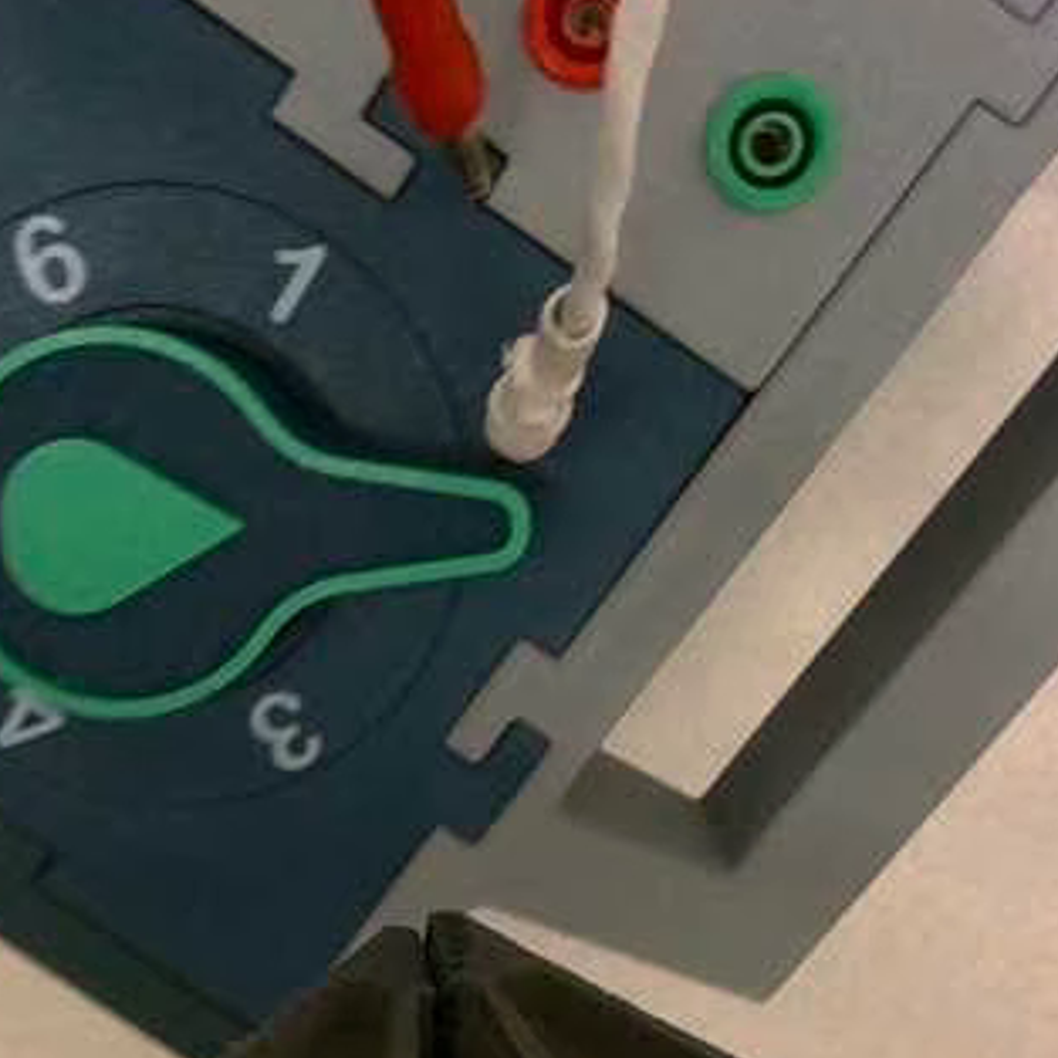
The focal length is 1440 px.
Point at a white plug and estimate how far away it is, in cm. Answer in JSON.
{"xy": [542, 380], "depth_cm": 14.4}
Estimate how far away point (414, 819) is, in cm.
17.7
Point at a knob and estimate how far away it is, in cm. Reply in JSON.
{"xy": [140, 529], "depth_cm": 15.1}
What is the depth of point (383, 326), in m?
0.163
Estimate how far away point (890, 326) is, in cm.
15.6
